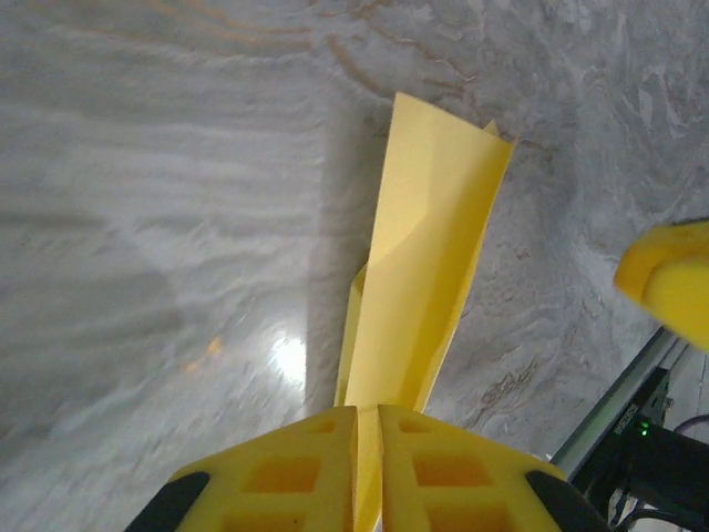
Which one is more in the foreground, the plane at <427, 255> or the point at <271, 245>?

The point at <271, 245>

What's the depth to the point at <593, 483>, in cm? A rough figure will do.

31 cm

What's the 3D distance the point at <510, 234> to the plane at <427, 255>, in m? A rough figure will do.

0.06 m

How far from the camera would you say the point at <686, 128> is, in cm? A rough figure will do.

36 cm

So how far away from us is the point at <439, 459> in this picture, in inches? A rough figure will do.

3 in

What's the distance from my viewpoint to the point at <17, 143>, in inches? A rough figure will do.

3 in

